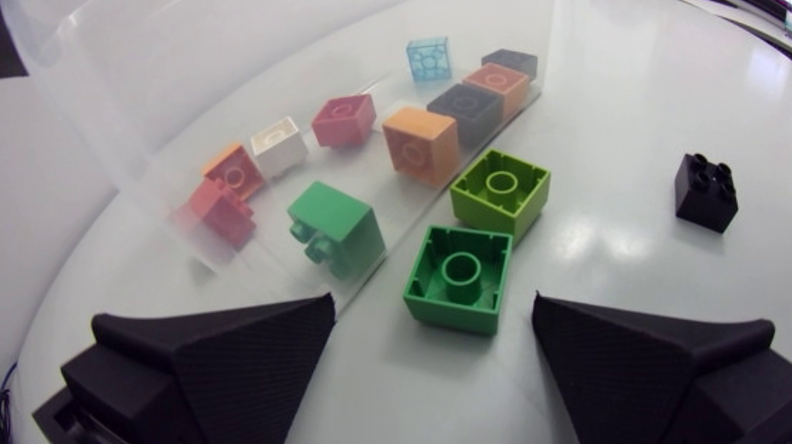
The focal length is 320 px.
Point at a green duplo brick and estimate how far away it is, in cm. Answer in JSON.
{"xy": [453, 289], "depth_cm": 10.5}
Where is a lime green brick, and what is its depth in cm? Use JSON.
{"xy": [498, 193], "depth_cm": 12.9}
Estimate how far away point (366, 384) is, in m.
0.106
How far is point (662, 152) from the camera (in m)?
0.160
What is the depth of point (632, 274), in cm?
11.6
